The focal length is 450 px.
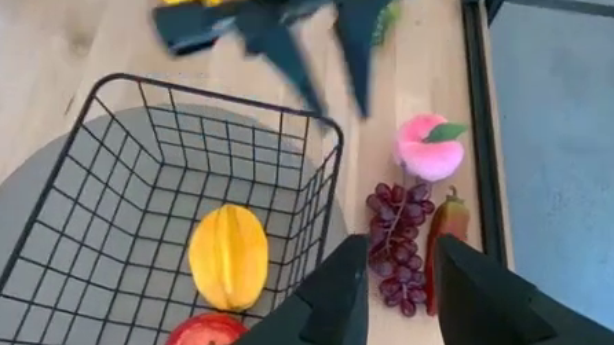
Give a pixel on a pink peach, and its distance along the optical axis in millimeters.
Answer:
(428,150), 466 millimeters

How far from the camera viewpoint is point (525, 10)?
182.0 centimetres

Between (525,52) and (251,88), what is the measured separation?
5.007ft

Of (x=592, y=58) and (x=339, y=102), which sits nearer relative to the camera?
(x=339, y=102)

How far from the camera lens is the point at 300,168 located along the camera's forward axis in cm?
51.9

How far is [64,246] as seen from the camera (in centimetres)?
46.9

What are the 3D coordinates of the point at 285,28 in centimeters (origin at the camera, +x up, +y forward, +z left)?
(8.6, 27.2, 1.2)

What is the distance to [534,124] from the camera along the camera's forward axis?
156.3 centimetres

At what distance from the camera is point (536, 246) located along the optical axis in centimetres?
136.2

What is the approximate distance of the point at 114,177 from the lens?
1.659ft

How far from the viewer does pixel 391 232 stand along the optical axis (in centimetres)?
46.8

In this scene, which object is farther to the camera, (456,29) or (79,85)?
(456,29)

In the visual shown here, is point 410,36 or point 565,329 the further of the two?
point 410,36

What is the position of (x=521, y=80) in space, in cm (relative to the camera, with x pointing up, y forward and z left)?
(35.6, 164.8, -82.4)

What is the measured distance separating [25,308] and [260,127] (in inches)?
11.64

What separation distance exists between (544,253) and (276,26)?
137.7 cm

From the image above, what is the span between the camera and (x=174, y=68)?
1.869ft

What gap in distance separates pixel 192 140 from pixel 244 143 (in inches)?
2.53
